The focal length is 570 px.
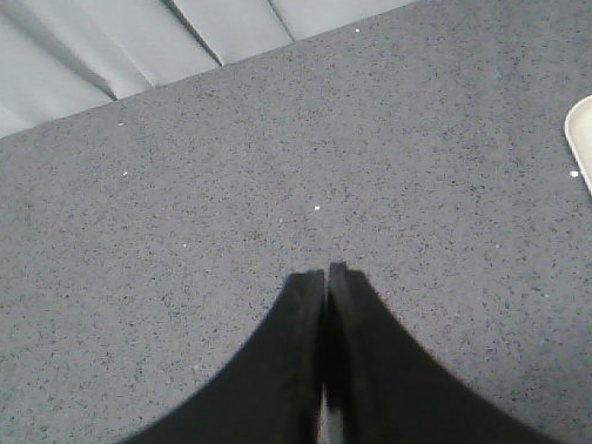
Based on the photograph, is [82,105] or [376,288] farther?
[82,105]

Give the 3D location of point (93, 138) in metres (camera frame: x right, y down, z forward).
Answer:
(-0.232, -0.097, 0.672)

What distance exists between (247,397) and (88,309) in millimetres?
517

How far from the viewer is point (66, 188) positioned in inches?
25.34

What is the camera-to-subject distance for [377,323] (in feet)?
0.292

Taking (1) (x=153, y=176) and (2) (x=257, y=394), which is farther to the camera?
(1) (x=153, y=176)

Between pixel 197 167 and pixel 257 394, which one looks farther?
pixel 197 167

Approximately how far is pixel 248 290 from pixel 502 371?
0.692ft

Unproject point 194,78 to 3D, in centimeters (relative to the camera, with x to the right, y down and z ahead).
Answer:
(-11.7, -16.6, 66.1)

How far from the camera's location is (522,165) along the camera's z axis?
1.499 ft

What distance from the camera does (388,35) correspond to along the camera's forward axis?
583 mm

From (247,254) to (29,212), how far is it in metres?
0.281

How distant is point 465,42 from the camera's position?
54.0 centimetres

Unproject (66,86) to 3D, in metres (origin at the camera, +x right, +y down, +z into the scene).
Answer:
(-0.261, -0.155, 0.665)

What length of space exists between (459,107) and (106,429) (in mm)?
398

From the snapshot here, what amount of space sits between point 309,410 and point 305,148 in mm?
481

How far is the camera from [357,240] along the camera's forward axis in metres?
0.480

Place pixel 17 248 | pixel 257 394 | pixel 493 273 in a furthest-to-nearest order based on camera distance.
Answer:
1. pixel 17 248
2. pixel 493 273
3. pixel 257 394

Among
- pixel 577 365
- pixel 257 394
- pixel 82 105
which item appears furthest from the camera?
pixel 82 105

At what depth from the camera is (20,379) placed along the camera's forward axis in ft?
1.764

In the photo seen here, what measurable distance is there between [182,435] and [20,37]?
0.640 metres

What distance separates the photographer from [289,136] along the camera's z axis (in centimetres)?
56.4

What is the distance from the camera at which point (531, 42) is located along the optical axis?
51.1 centimetres
